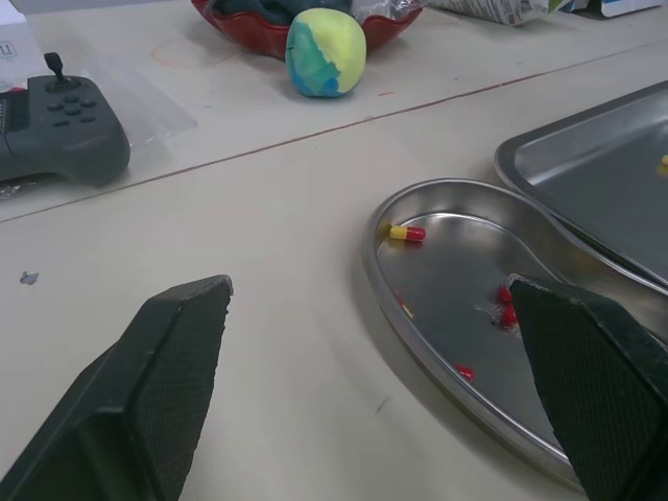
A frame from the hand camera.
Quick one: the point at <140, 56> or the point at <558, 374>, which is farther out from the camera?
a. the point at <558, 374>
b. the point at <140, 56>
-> b
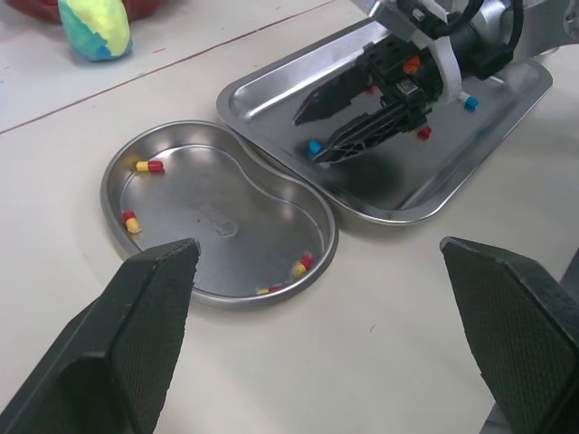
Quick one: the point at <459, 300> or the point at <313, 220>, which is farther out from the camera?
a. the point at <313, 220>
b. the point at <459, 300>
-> a
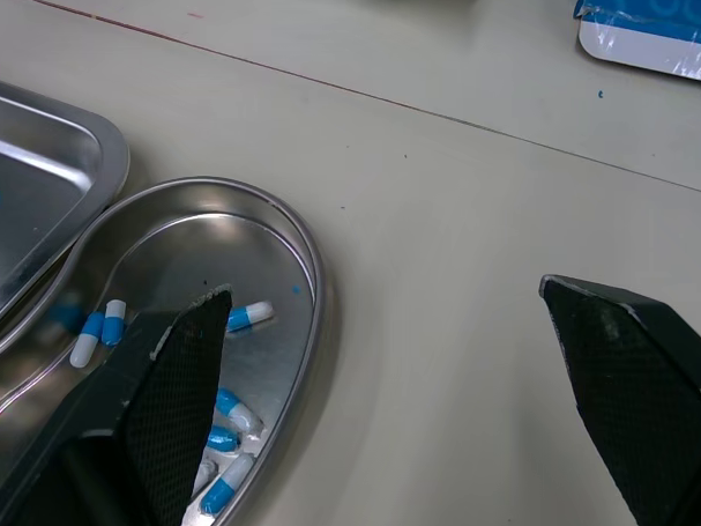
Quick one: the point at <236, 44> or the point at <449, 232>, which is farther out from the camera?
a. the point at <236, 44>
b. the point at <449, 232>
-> a
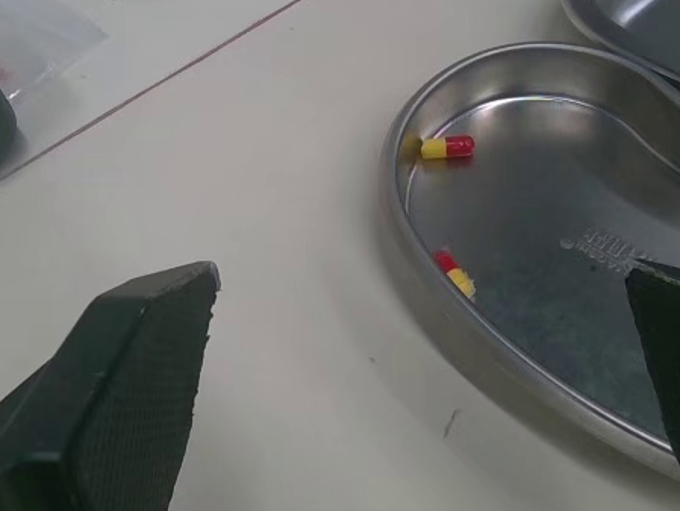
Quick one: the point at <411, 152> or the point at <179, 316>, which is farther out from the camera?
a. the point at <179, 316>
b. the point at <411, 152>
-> b
